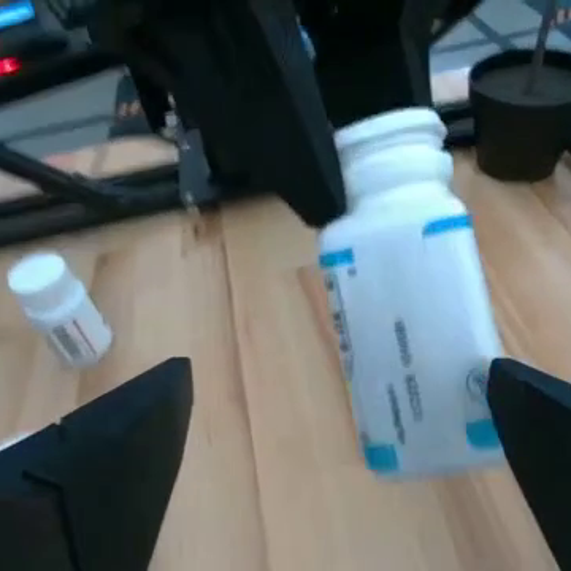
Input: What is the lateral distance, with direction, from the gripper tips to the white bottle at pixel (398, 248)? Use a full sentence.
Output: The horizontal offset in the image from the tool tip to the white bottle at pixel (398, 248) is 0.012 m right.
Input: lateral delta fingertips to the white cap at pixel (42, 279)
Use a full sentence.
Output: With respect to the gripper tips, the lateral displacement of the white cap at pixel (42, 279) is 0.201 m left.
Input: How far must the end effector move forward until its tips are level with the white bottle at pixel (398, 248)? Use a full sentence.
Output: Along the gripper's pointing direction, the white bottle at pixel (398, 248) lies ahead of the fingertips by 0.016 m.
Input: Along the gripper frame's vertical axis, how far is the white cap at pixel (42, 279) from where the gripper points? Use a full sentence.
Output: The up/down offset of the white cap at pixel (42, 279) from the tool axis, in the tool frame, is 0.073 m down.
